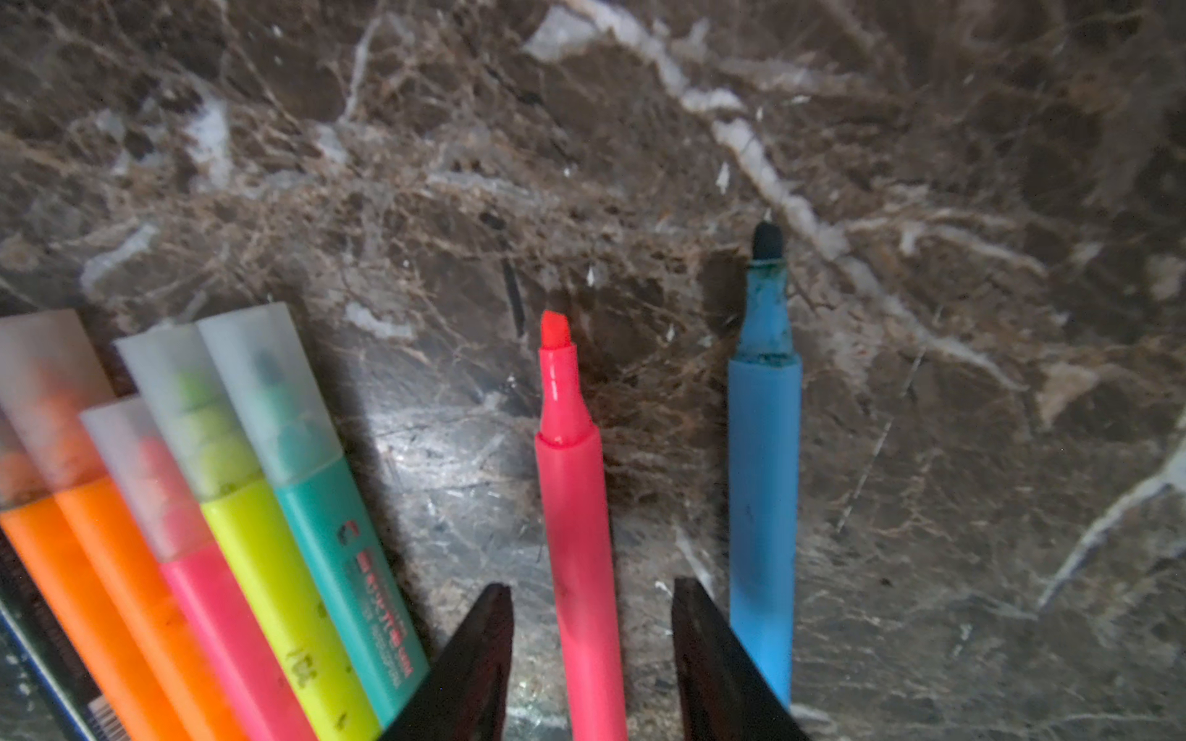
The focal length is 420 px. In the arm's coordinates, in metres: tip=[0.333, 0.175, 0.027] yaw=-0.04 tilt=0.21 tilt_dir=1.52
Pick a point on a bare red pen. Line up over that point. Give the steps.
Bare red pen: pixel (575, 512)
Going straight down, the gripper lands at: (593, 601)
Offset right in the image ≈ -0.004 m
Offset up in the image ≈ 0.021 m
Image right, in the arm's axes = (cos(yaw), sin(yaw)) = (cos(-0.04), sin(-0.04)) = (0.999, -0.040)
Image up, in the arm's axes = (-sin(yaw), cos(yaw)) = (0.040, 0.999)
Move = offset right · image right + offset up · image up = -0.004 · (0.999, -0.040) + 0.021 · (0.040, 0.999) = (-0.003, 0.021) m
Target = tip + move = (0.333, 0.175) + (-0.003, 0.021) = (0.330, 0.196) m
Length of the move = √((-0.003)² + 0.021²) = 0.021 m
Lined up before moving (within 0.02 m)? 0.021 ≥ 0.02, so no
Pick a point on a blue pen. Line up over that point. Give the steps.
Blue pen: pixel (764, 481)
Going straight down, the gripper lands at: (593, 601)
Offset right in the image ≈ 0.038 m
Offset up in the image ≈ 0.028 m
Image right, in the arm's axes = (cos(yaw), sin(yaw)) = (cos(-0.04), sin(-0.04)) = (0.999, -0.040)
Image up, in the arm's axes = (-sin(yaw), cos(yaw)) = (0.040, 0.999)
Move = offset right · image right + offset up · image up = 0.038 · (0.999, -0.040) + 0.028 · (0.040, 0.999) = (0.039, 0.026) m
Target = tip + move = (0.333, 0.175) + (0.039, 0.026) = (0.372, 0.201) m
Length of the move = √(0.039² + 0.026²) = 0.047 m
Lined up before moving (within 0.02 m)? 0.047 ≥ 0.02, so no
